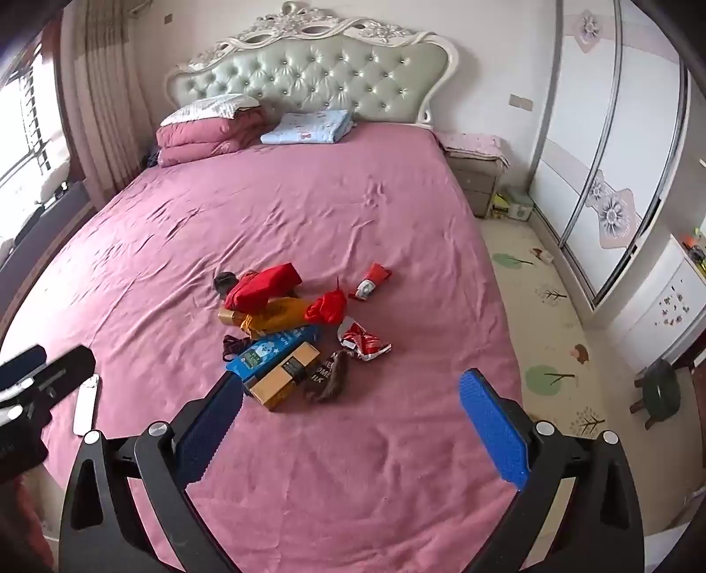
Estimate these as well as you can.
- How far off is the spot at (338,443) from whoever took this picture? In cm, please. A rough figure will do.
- 36 centimetres
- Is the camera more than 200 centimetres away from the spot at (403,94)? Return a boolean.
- false
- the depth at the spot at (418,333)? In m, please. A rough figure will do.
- 0.49 metres
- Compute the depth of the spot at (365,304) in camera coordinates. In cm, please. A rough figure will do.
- 54 centimetres
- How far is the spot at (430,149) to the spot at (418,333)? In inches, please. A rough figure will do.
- 44 inches
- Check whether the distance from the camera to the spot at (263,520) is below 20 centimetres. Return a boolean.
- false
